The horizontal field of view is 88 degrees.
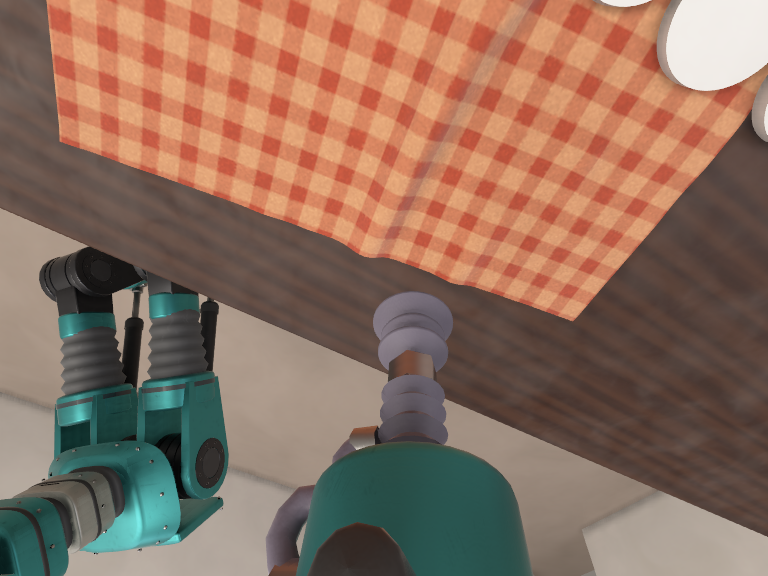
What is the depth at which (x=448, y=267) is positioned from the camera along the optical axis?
0.33 metres

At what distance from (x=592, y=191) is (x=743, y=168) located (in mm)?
99

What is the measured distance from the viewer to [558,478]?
5.971 ft

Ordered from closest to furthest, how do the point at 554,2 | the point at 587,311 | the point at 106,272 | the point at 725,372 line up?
the point at 554,2 < the point at 587,311 < the point at 725,372 < the point at 106,272

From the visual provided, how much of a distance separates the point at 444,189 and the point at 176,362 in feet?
1.90

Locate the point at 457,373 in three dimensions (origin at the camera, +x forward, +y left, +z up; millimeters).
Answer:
(410, -76, -88)

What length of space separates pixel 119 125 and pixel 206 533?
1.92 meters

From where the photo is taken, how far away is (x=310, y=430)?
5.643ft

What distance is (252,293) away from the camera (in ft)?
1.20

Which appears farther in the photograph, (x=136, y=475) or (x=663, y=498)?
(x=663, y=498)

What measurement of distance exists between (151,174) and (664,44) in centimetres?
35.3

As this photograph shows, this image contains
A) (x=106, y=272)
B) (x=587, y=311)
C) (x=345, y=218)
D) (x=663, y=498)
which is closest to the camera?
(x=345, y=218)

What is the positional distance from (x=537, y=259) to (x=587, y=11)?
16.8 centimetres

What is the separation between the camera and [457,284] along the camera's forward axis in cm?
34.6

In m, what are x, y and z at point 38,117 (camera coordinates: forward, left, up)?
(0.284, 0.248, 0.122)

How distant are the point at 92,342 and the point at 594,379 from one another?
32.18 inches

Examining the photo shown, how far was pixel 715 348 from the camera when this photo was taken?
370 mm

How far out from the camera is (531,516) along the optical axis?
203.3 cm

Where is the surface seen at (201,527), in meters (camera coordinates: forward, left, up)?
(1.700, 0.784, -1.028)

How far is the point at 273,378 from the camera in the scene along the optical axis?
1.54 meters

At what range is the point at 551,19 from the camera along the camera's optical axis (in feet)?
0.76

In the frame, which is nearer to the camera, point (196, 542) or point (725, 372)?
point (725, 372)
